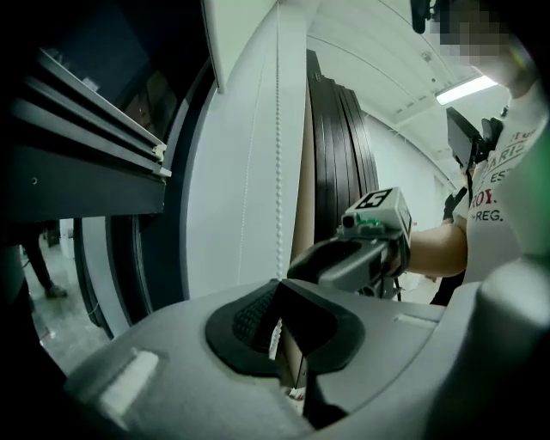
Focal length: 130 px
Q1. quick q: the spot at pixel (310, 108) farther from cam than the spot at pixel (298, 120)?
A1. yes

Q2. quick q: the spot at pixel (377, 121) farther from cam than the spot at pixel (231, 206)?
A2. yes

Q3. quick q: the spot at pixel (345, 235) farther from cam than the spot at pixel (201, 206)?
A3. no

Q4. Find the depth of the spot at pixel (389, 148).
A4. about 66.6 in

